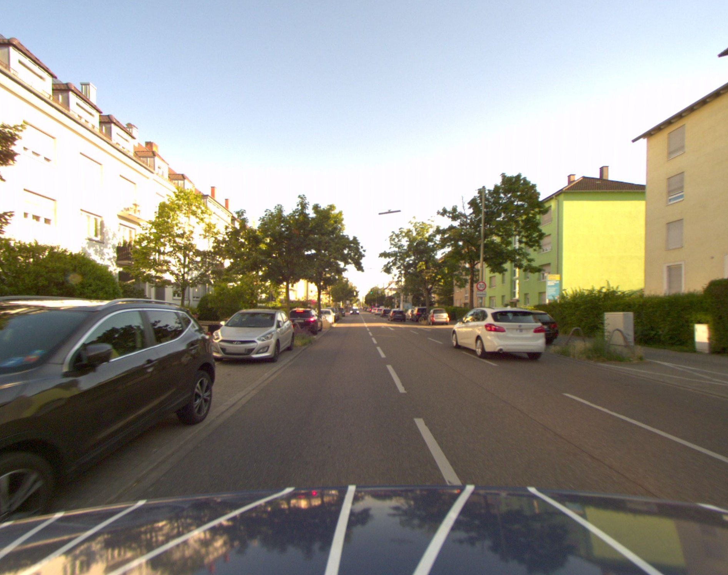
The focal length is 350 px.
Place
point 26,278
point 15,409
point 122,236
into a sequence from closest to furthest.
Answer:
point 15,409, point 26,278, point 122,236

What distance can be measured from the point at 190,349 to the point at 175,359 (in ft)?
0.96

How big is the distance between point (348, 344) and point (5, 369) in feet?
41.5

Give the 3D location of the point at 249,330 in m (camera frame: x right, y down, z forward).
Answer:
(-3.33, 1.24, 9.89)

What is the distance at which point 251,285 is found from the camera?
103ft

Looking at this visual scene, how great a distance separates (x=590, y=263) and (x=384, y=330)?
828 inches

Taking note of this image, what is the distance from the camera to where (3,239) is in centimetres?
678

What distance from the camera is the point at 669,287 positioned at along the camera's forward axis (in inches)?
853

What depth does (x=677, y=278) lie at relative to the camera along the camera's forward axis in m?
21.3

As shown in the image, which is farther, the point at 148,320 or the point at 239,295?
the point at 239,295

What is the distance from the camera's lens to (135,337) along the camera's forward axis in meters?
3.43

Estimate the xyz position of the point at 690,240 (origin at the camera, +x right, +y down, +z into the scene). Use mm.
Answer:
(18110, -2532, 20394)

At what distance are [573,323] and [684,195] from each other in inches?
417

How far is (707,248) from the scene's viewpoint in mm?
19415

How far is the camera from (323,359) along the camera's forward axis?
1096 centimetres

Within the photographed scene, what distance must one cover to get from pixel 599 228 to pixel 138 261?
3583cm

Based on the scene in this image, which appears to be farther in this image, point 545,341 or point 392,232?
point 392,232

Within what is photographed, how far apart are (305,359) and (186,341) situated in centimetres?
700

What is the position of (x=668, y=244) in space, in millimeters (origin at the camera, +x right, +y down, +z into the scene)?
(18125, -2492, 21793)

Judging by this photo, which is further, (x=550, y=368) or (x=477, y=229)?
(x=477, y=229)

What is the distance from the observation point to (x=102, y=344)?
169 inches

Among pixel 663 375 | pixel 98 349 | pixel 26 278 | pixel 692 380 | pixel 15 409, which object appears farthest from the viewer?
pixel 26 278

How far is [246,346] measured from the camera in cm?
877
